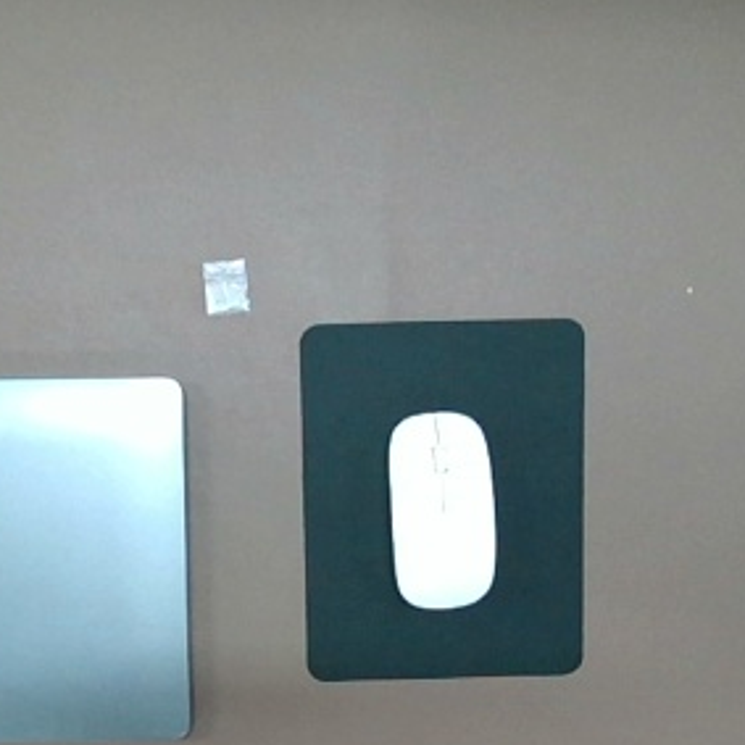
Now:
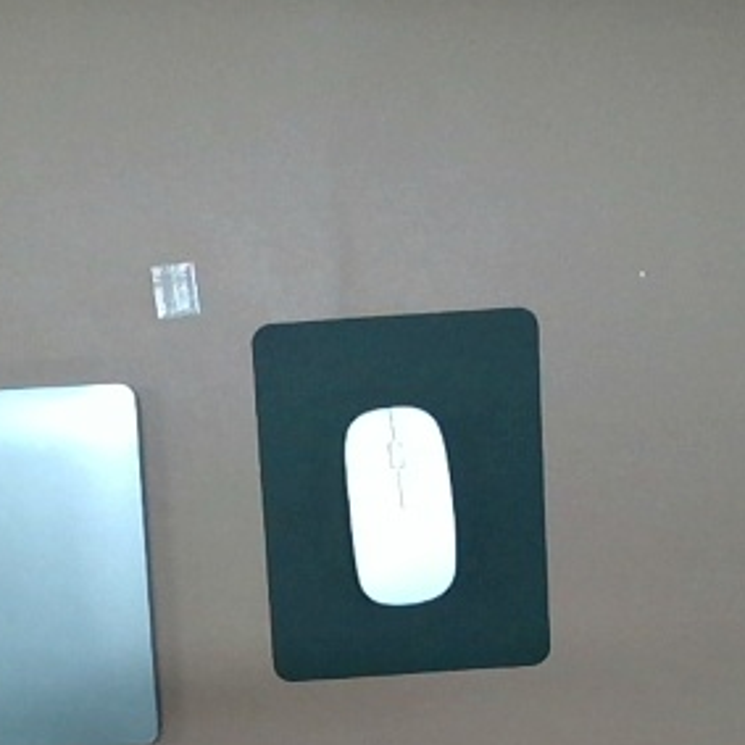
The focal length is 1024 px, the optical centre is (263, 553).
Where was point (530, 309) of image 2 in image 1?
[577, 320]
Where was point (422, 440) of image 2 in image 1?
[466, 446]
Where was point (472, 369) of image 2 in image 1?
[517, 378]
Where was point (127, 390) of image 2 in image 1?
[174, 385]
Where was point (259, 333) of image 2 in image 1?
[308, 332]
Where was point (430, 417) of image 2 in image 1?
[474, 423]
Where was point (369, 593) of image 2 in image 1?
[407, 597]
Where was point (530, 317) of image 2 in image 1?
[576, 328]
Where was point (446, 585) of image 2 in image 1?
[483, 592]
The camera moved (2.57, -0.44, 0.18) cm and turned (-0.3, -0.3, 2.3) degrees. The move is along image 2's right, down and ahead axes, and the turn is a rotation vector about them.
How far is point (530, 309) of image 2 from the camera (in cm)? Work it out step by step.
Match in image 1: (577, 320)
Lens distortion: small
Corrected for the turn = (577, 320) rotated by (0.3, 0.3, -2.3) degrees = (574, 301)
Parallax in x = 574 - 530 = 44 px
Pixels from centre = 574 - 263 = 311 px
Depth = (focal length · move right - pixels from centre · move ahead) / parallax = (1024 · 2.57 - 311 · 0.18) / 44 = (2631.68 - 55.98) / 44 = 2575.7 / 44 = 58.5 cm
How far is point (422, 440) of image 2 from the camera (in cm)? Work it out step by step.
Match in image 1: (466, 446)
Lens distortion: small
Corrected for the turn = (466, 446) rotated by (0.3, 0.3, -2.3) degrees = (467, 432)
Parallax in x = 467 - 422 = 45 px
Pixels from centre = 467 - 263 = 204 px
Depth = (focal length · move right - pixels from centre · move ahead) / parallax = (1024 · 2.57 - 204 · 0.18) / 45 = (2631.68 - 36.72) / 45 = 2594.96 / 45 = 57.7 cm
